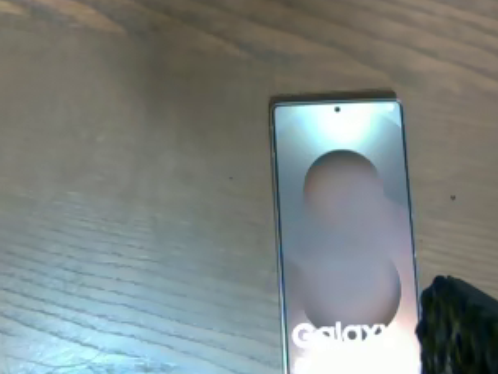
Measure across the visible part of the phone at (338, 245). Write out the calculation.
Actual size ≈ 7.7 cm
Edges: (277, 249), (413, 241)
Size in pixels = √((413 − 277)² + (249 − 241)²) = 136 px
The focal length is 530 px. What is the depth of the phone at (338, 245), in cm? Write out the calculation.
Distance = focal length × actual size / size in pixels = 530 × 7.7 / 136 = 30.0 cm
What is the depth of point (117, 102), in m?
0.312
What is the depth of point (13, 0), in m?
0.318
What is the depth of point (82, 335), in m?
0.295
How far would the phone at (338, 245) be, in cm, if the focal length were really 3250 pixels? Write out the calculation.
Distance = focal length × actual size / size in pixels = 3250 × 7.7 / 136 = 184.0 cm
